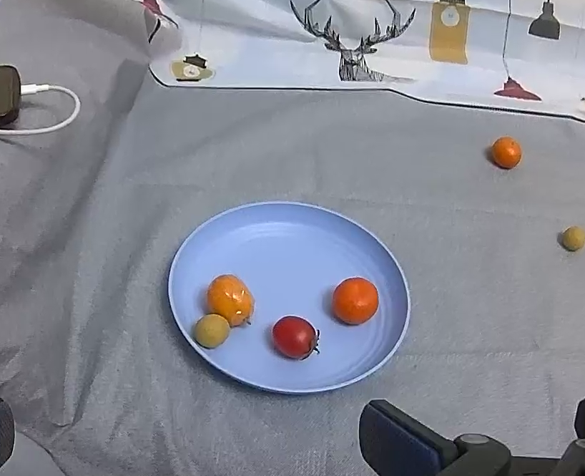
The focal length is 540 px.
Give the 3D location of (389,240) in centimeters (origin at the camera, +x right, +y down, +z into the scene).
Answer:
(9.3, 0.1, 50.5)

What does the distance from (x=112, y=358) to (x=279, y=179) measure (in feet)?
0.86

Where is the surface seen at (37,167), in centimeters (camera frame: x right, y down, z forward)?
(-18.5, -5.5, 35.7)

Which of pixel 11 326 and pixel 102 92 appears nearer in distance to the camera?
pixel 11 326

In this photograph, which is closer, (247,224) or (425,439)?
(425,439)

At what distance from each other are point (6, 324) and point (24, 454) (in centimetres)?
8.4

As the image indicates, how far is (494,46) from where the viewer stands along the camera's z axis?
0.76m

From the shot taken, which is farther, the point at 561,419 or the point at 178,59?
the point at 178,59

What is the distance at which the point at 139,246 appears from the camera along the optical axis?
455mm

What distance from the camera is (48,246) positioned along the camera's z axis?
14.91 inches

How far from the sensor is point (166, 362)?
0.38m

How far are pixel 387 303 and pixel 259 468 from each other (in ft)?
0.56

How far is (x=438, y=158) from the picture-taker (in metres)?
0.60

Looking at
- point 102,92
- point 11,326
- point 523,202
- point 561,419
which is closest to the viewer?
point 11,326

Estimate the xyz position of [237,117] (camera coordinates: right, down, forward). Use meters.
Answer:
(-0.062, -0.143, 0.620)

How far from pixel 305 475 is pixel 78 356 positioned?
0.625 ft

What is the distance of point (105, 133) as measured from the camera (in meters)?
0.48

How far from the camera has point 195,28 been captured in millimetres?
721

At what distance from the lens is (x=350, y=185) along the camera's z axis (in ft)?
1.83

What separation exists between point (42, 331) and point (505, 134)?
0.59 meters

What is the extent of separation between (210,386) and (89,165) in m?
0.23

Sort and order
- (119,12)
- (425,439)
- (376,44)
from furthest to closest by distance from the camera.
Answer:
1. (376,44)
2. (119,12)
3. (425,439)

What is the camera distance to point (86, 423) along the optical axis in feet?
1.10
